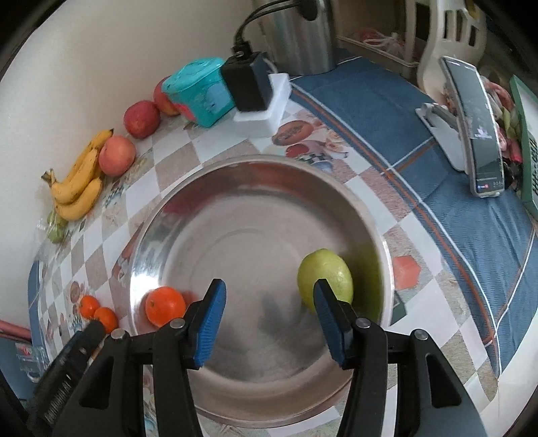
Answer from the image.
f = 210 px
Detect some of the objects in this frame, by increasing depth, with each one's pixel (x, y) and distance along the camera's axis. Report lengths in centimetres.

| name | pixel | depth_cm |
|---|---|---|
| green fruit | [323, 263] | 13.9 |
| black power adapter | [245, 74] | 15.9 |
| metal bowl | [249, 223] | 19.4 |
| teal plastic container | [198, 89] | 20.5 |
| white power strip | [266, 123] | 21.0 |
| red peach | [118, 153] | 25.1 |
| red peach | [161, 99] | 26.7 |
| red peach | [142, 119] | 27.2 |

